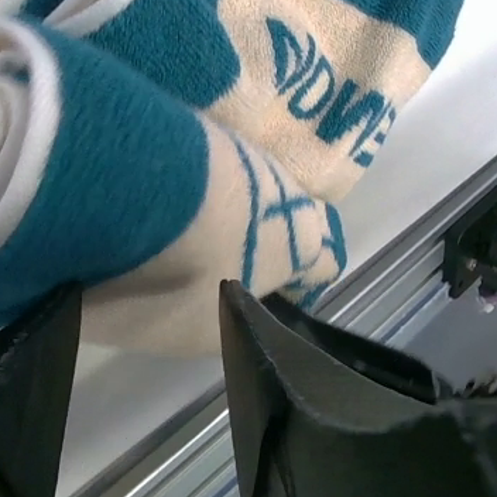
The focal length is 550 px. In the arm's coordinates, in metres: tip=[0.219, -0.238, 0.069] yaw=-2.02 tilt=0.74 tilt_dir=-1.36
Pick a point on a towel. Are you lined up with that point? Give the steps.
Towel: pixel (26, 165)
Spot straight below the gripper: (151, 286)
Gap right in the image ≈ -0.034 m
Gap up in the image ≈ 0.045 m
Image right, in the arm's axes = (cos(yaw), sin(yaw)) = (cos(-2.02), sin(-2.02)) = (-0.434, -0.901)
Image up, in the arm's axes = (-sin(yaw), cos(yaw)) = (0.901, -0.434)
Move = gap right * image right + gap up * image up = -0.034 * (-0.434, -0.901) + 0.045 * (0.901, -0.434) = (0.055, 0.011) m
Target = tip + move = (0.219, -0.238) + (0.055, 0.011) = (0.274, -0.227) m
Distance to move = sqrt(0.055^2 + 0.011^2) = 0.056 m
Lined up (within 0.02 m)? 0.056 >= 0.02, so no
